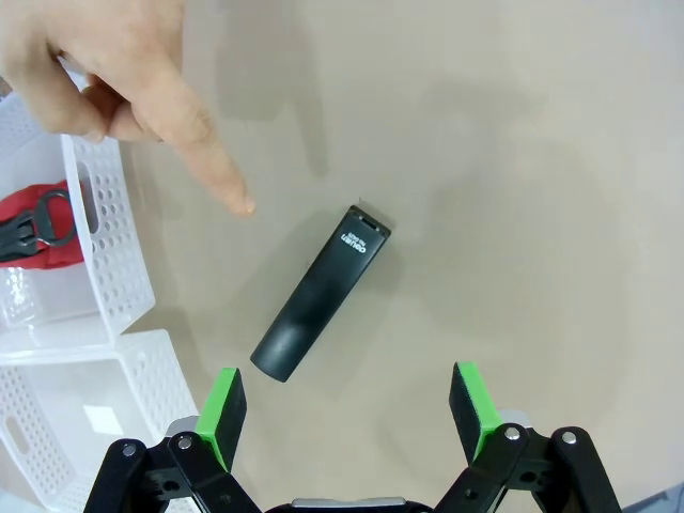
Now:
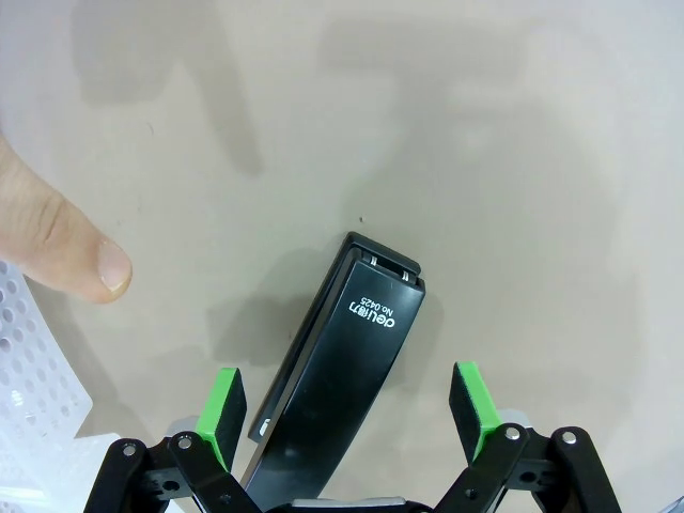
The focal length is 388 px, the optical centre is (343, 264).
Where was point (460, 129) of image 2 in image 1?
[426, 150]
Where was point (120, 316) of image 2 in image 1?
[191, 241]
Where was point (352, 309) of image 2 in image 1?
[342, 238]
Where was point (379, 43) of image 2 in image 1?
[384, 93]
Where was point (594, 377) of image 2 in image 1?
[521, 345]
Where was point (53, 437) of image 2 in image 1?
[118, 316]
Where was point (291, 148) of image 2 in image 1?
[324, 149]
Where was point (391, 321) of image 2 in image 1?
[363, 249]
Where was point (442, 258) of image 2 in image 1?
[407, 229]
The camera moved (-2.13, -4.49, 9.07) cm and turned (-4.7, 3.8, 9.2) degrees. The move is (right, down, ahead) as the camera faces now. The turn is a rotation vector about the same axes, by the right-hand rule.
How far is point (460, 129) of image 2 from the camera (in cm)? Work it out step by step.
In image 1: (426, 150)
Lens distortion: too large to triangulate
Depth by eye ≈ 13.9 cm
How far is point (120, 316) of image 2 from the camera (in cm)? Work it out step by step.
In image 1: (191, 241)
Lens distortion: too large to triangulate
Depth by eye ≈ 16.9 cm
